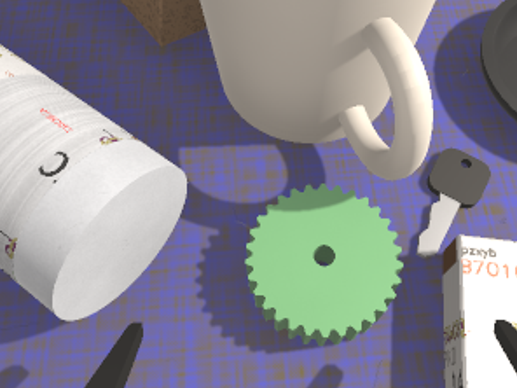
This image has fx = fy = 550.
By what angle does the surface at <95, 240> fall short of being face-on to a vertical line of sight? About 90°.
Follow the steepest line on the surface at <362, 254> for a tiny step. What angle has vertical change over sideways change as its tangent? About 0°.
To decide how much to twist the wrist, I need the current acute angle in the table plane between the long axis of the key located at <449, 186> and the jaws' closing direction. About 59°.
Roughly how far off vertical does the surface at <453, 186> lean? About 89°.
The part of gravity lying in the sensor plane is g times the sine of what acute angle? About 24°.
